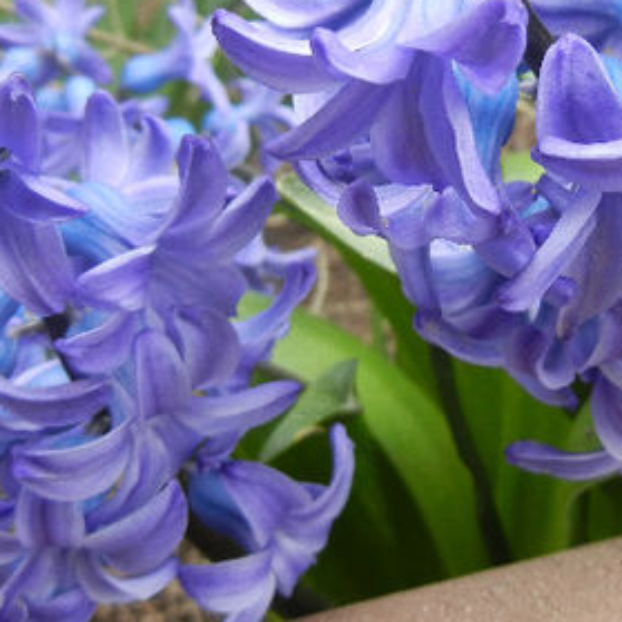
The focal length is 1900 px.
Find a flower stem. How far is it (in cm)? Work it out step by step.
Location: (469, 458)
Edges: (431, 344), (502, 565)
Span in pixels = √((502 - 431)² + (565 - 344)²) = 232 px
Physical span ≈ 4.1 cm
Distance = focal length · physical span / span in pixels = 1900 · 4.1 / 232 = 33.6 cm
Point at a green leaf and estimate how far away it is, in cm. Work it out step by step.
Location: (397, 435)
Edges: (302, 313), (487, 565)
Span in pixels = √((487 - 302)² + (565 - 313)²) = 313 px
Physical span ≈ 6.0 cm
Distance = focal length · physical span / span in pixels = 1900 · 6.0 / 313 = 36.4 cm
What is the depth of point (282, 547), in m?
0.307
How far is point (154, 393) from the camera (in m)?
0.279
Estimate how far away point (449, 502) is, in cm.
36.5
